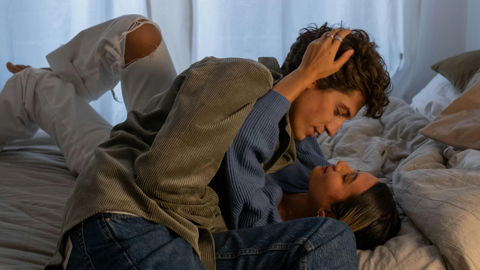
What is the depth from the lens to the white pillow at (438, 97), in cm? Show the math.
Edges: (416, 112), (448, 80)
True size parallel to the image plane ≈ 17.2 cm
Size in pixels = sqrt((448 - 416)^2 + (112 - 80)^2) = 45 px
Focal length ≈ 530 px
Distance from the camera = focal length * true size / size in pixels = 530 * 17.2 / 45 = 202.6 cm
